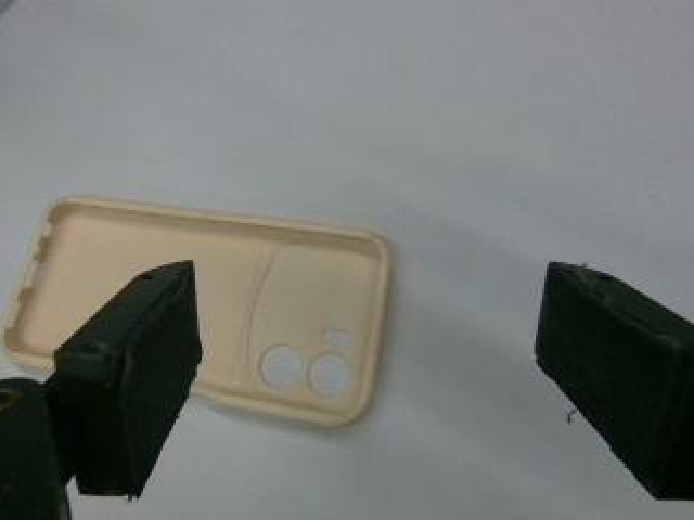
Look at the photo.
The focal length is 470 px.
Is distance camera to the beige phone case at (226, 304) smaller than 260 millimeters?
yes
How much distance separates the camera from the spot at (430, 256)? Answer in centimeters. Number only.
20.7
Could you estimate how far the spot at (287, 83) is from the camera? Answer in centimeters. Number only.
24.2
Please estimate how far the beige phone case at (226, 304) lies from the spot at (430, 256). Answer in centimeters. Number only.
9.2
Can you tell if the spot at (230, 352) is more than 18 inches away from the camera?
no
